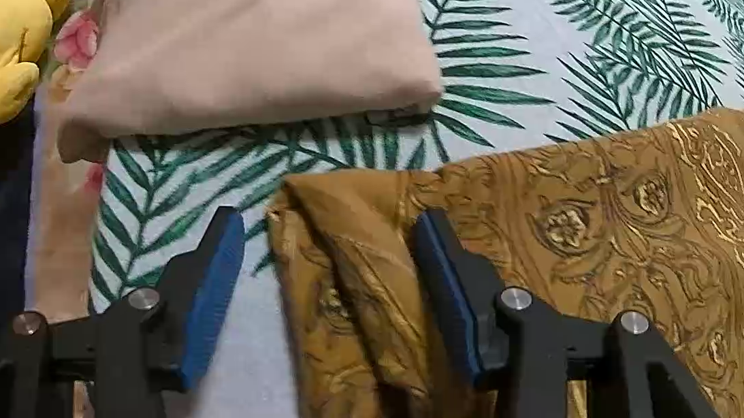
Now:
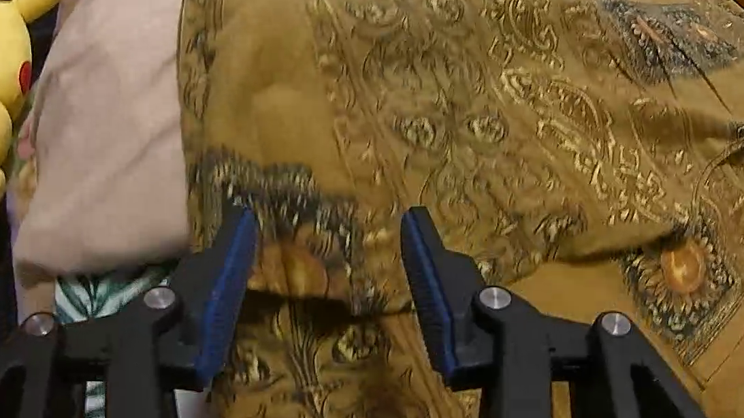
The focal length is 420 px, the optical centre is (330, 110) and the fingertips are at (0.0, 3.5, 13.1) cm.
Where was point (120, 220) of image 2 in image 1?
[213, 69]
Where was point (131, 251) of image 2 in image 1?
[221, 107]
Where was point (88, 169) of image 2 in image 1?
[175, 17]
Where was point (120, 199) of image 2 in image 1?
[214, 46]
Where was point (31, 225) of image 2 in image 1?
[95, 75]
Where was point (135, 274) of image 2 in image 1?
[217, 141]
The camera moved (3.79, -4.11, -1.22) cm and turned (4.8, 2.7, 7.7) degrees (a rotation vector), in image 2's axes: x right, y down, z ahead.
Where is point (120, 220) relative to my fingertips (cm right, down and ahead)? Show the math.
In image 1: (213, 69)
Lens distortion: too large to triangulate
Depth ≈ 14.9 cm
Right of the camera ≈ -8.4 cm
Down from the camera ≈ 4.4 cm
From the fingertips = (right, down, depth) − fingertips = (-8.4, 4.4, 14.9) − (0.0, 3.5, 13.1) = (-8.4, 0.9, 1.8) cm
Between the fingers? no
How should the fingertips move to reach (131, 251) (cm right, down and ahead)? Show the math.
In image 1: (221, 107)
Lens distortion: too large to triangulate
Depth ≈ 14.7 cm
Right of the camera ≈ -7.9 cm
Down from the camera ≈ 5.6 cm
From the fingertips = (right, down, depth) − fingertips = (-7.9, 5.6, 14.7) − (0.0, 3.5, 13.1) = (-7.9, 2.1, 1.6) cm
Between the fingers? no
